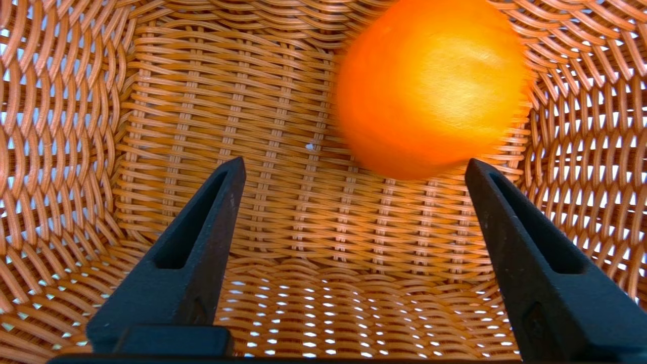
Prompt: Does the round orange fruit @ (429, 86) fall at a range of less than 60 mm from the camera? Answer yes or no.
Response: no

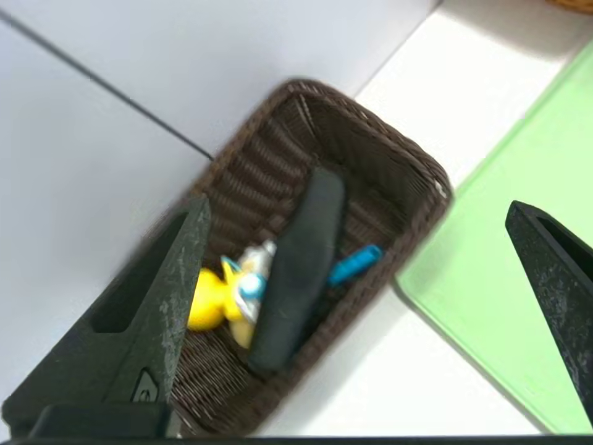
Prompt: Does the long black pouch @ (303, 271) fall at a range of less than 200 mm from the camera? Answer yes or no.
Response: no

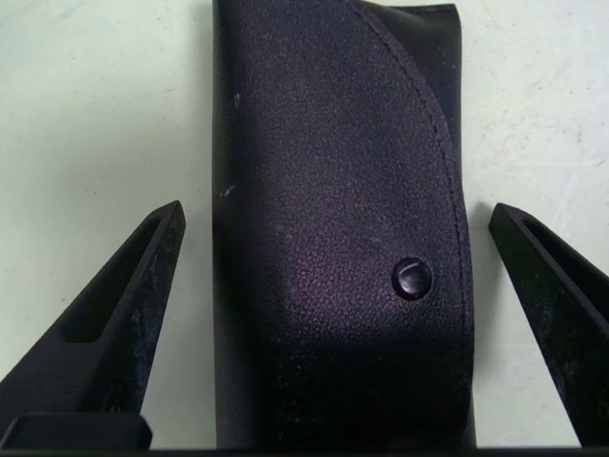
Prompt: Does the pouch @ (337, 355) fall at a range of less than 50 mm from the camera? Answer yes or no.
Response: no

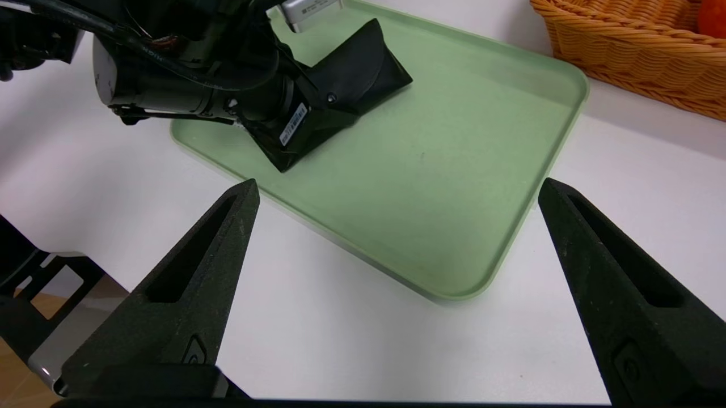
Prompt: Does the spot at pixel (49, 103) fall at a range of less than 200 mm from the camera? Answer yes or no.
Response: no

